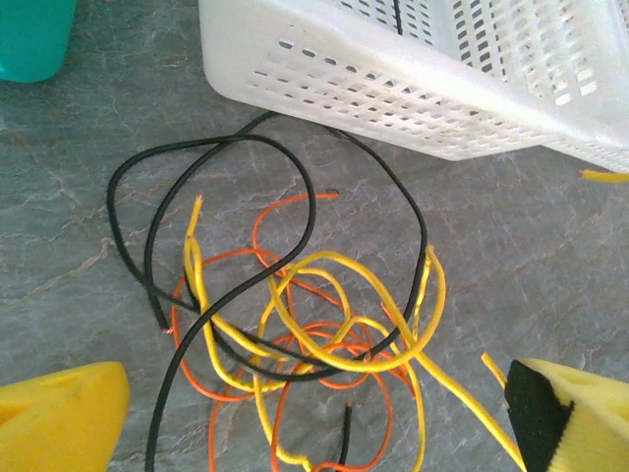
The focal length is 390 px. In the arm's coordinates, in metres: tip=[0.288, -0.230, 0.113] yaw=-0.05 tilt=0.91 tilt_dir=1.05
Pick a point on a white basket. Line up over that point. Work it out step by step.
White basket: at (330, 63)
Going straight down, the gripper lands at: (208, 375)
Gap right in the image ≈ 0.021 m
Gap up in the image ≈ 0.122 m
Image right, in the arm's axes = (cos(yaw), sin(yaw)) = (cos(-0.05), sin(-0.05)) = (0.999, -0.050)
Image up, in the arm's axes = (-sin(yaw), cos(yaw)) = (0.050, 0.999)
Move = gap right × image right + gap up × image up = 0.021 × (0.999, -0.050) + 0.122 × (0.050, 0.999) = (0.027, 0.121) m
Target = tip + move = (0.288, -0.230) + (0.027, 0.121) = (0.315, -0.109) m
Length of the move = √(0.027² + 0.121²) = 0.124 m
Lined up to begin with (within 0.02 m)? 0.124 ≥ 0.02, so no
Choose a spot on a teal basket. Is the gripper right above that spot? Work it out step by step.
Teal basket: at (35, 27)
Going straight down, the gripper lands at: (208, 375)
Gap right in the image ≈ -0.082 m
Gap up in the image ≈ 0.112 m
Image right, in the arm's axes = (cos(yaw), sin(yaw)) = (cos(-0.05), sin(-0.05)) = (0.999, -0.050)
Image up, in the arm's axes = (-sin(yaw), cos(yaw)) = (0.050, 0.999)
Move = gap right × image right + gap up × image up = -0.082 × (0.999, -0.050) + 0.112 × (0.050, 0.999) = (-0.076, 0.116) m
Target = tip + move = (0.288, -0.230) + (-0.076, 0.116) = (0.212, -0.114) m
Length of the move = √((-0.076)² + 0.116²) = 0.139 m
Lined up (within 0.02 m)? 0.139 ≥ 0.02, so no
